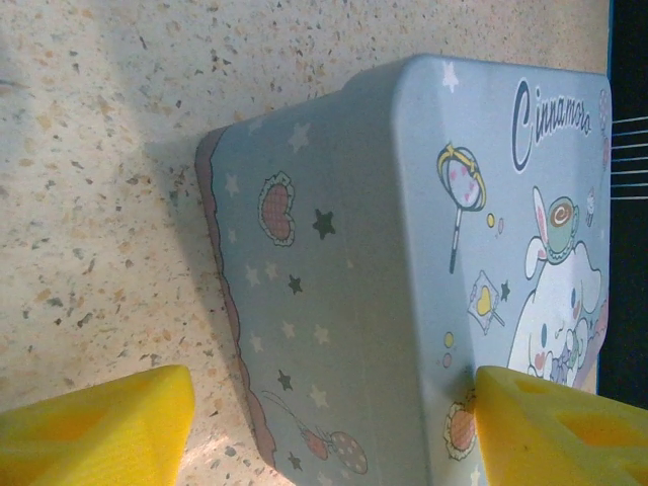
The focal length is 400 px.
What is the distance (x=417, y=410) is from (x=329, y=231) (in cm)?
3.9

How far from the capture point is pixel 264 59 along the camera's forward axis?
135 millimetres

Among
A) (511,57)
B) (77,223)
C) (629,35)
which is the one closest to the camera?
(77,223)

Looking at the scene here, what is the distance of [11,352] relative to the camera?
9.0 cm

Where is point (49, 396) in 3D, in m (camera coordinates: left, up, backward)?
(0.067, -0.038, -0.095)

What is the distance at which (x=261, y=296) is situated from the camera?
0.351 feet

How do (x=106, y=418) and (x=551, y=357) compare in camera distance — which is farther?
(x=551, y=357)

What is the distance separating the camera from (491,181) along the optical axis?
0.09 metres

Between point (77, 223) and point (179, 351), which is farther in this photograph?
point (179, 351)

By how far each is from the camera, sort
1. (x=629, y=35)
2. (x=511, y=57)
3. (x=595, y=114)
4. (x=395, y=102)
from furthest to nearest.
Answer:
(x=629, y=35) → (x=511, y=57) → (x=595, y=114) → (x=395, y=102)

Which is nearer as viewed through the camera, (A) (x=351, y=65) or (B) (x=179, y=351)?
(B) (x=179, y=351)

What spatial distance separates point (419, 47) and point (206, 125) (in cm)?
13.3

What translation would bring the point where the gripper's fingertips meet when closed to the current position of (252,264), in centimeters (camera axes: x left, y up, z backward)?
(2.0, 2.8, -1.3)

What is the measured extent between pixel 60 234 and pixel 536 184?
12.4 centimetres

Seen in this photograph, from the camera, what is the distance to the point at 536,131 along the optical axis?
0.10m

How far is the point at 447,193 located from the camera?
76 mm

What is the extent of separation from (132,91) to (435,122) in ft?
0.27

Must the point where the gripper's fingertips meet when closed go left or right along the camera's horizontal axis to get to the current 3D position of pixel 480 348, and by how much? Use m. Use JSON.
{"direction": "right", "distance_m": 0.035}

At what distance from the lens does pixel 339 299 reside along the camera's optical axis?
0.08 m

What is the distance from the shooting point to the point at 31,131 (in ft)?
0.30

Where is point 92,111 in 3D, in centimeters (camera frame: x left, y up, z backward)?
(5.9, 3.3, -9.9)

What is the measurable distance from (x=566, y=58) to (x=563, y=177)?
13.34 inches

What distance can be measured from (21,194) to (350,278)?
0.08 m

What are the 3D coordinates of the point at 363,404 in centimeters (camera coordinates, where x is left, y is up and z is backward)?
(-0.9, -3.6, -8.8)

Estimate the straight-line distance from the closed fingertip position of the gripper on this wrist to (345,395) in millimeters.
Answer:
4

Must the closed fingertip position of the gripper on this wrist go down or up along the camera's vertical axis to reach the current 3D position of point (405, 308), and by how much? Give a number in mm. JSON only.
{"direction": "up", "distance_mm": 22}

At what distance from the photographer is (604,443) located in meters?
0.07
